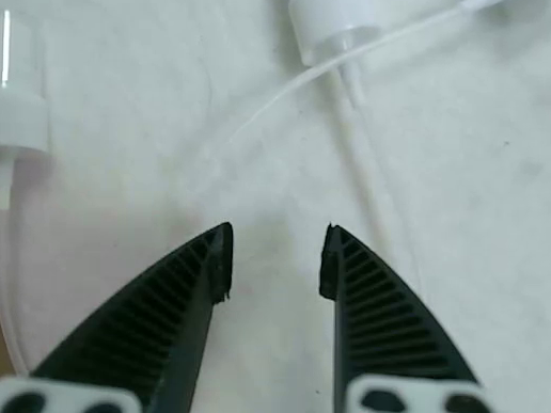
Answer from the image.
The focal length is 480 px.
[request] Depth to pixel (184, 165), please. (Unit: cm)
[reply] Estimated at 15.4 centimeters.
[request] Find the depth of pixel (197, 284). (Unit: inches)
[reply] Pixel (197, 284) sits about 4.2 inches away.
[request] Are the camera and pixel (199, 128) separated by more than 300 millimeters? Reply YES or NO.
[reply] NO
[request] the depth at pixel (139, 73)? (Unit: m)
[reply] Roughly 0.157 meters from the viewpoint.
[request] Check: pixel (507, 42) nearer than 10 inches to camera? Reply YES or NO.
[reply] YES
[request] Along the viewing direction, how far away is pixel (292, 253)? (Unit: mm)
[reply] 151 millimeters.
